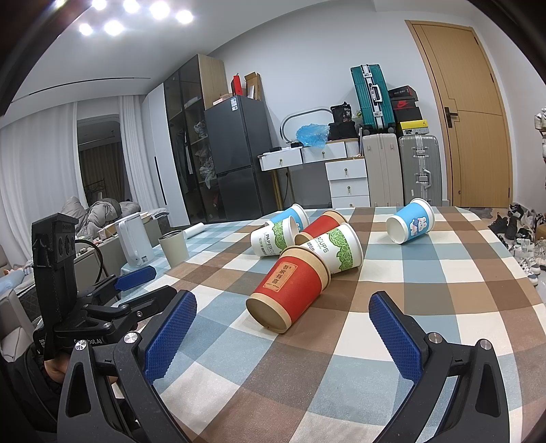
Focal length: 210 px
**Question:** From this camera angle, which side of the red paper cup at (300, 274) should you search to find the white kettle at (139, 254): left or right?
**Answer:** left

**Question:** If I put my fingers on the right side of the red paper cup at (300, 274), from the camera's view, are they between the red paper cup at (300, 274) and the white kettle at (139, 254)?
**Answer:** no

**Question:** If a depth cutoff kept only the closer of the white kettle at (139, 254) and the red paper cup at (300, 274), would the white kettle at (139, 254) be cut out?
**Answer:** yes

